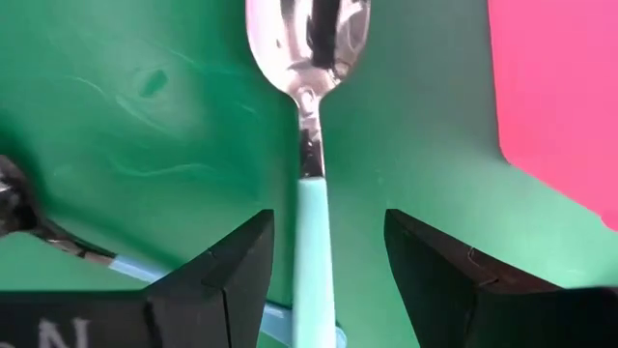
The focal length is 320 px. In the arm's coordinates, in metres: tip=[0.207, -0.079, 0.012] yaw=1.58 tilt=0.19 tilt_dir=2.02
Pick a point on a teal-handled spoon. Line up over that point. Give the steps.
Teal-handled spoon: at (311, 145)
Spot straight below the gripper: (331, 215)
Offset right in the image ≈ -0.008 m
Offset up in the image ≈ 0.026 m
Image right, in the arm's axes = (cos(yaw), sin(yaw)) = (cos(1.58), sin(1.58)) = (-0.009, 1.000)
Image up, in the arm's axes = (-sin(yaw), cos(yaw)) = (-1.000, -0.009)
Move = offset right × image right + offset up × image up = -0.008 × (-0.009, 1.000) + 0.026 × (-1.000, -0.009) = (-0.026, -0.008) m
New position = tip + move = (0.207, -0.079) + (-0.026, -0.008) = (0.181, -0.087) m
Distance to move = √((-0.026)² + (-0.008)²) = 0.027 m
Already lined up (within 0.02 m)? 0.027 ≥ 0.02, so no
